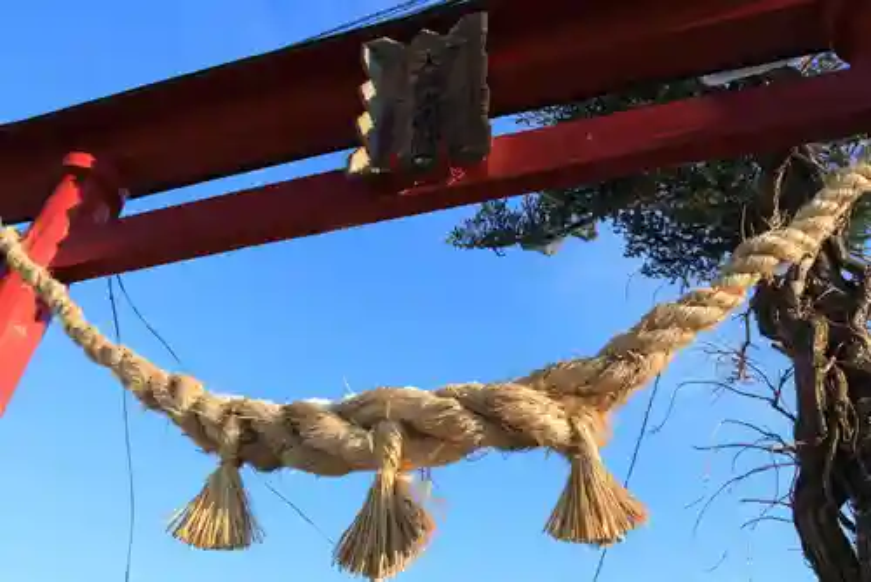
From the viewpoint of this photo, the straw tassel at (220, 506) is 14.5 ft away.
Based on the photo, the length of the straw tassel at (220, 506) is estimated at 1.3 ft.
